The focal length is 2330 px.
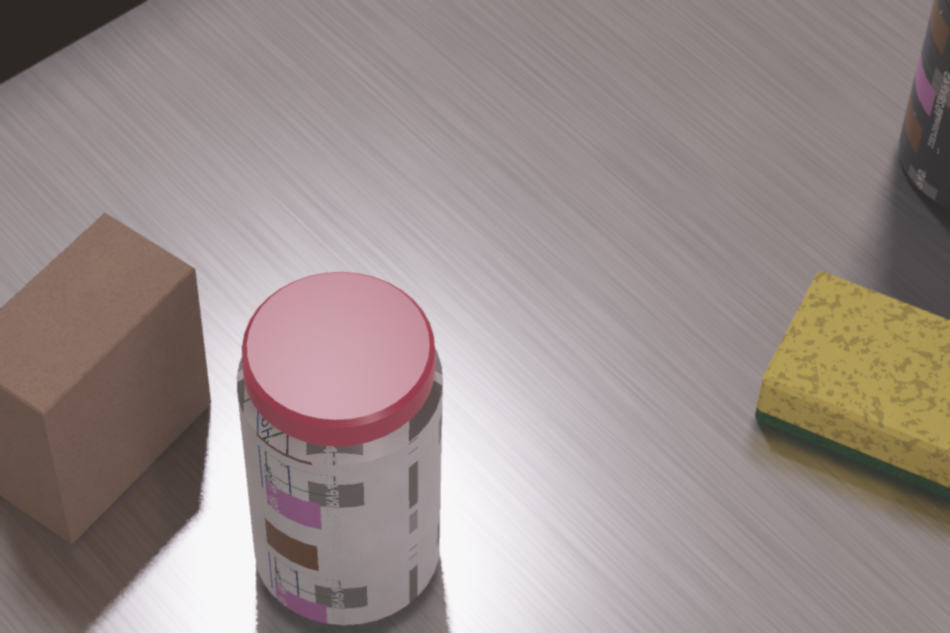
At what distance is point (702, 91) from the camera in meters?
1.042

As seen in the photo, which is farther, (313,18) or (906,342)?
(313,18)

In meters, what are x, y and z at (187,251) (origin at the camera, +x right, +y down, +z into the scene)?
(-0.121, -0.027, 0.980)

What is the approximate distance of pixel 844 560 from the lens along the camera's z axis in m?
0.896

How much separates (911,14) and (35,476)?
0.464 metres

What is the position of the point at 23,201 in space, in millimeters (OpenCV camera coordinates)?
(-193, -49, 995)

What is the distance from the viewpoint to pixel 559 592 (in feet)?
2.903

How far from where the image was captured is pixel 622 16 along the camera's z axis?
106.9 cm

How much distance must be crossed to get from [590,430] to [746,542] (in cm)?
7.8

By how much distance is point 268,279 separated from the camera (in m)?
0.973

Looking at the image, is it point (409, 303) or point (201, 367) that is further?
point (201, 367)

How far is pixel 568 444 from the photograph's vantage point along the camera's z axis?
0.926 meters

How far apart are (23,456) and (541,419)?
207 mm

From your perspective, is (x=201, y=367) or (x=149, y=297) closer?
(x=149, y=297)

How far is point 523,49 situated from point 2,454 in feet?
1.050

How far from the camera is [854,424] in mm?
906

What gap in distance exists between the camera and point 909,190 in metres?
1.009
